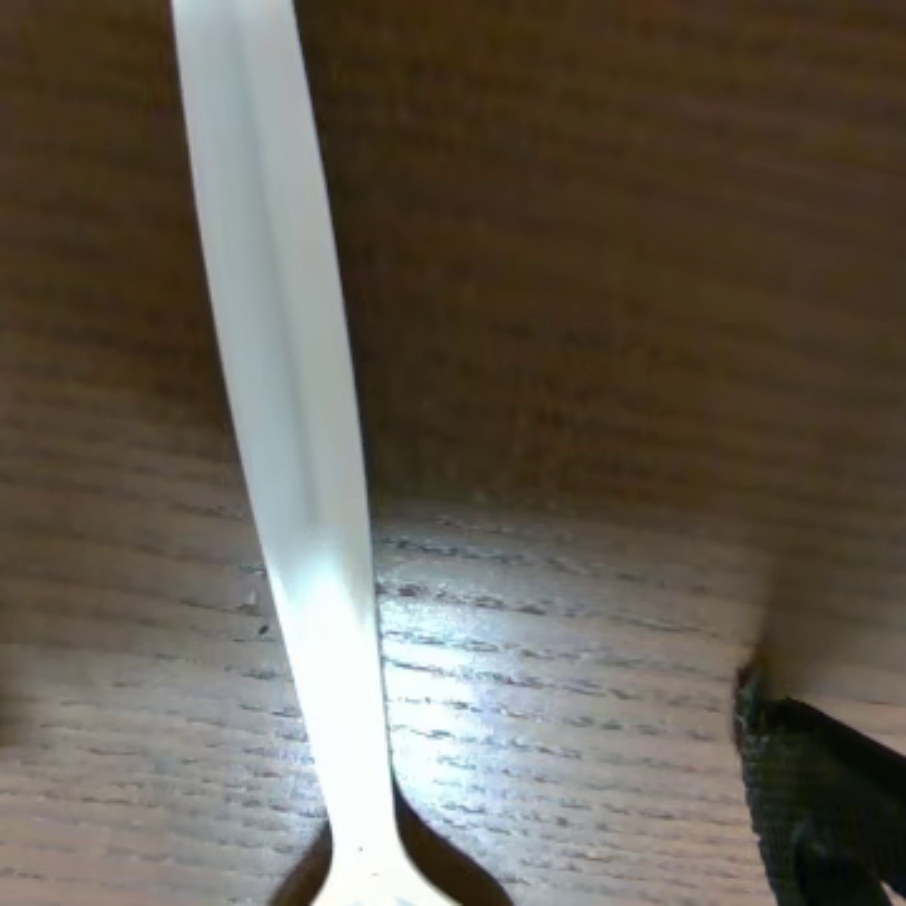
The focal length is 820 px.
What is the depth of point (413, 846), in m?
0.104
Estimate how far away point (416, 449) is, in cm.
8.3
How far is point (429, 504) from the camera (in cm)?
8.5
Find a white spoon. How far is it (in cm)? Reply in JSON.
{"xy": [245, 86], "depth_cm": 6.8}
